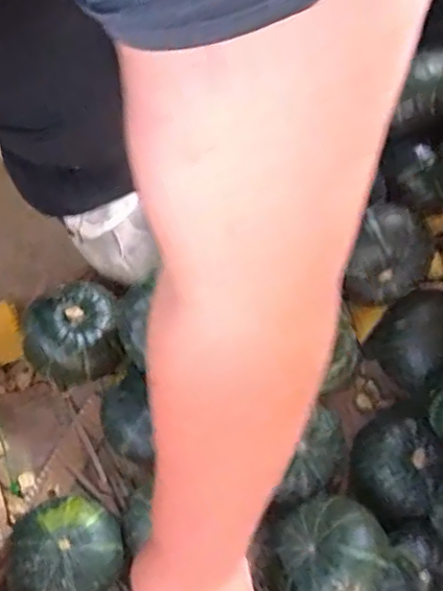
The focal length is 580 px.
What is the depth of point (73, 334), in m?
0.518
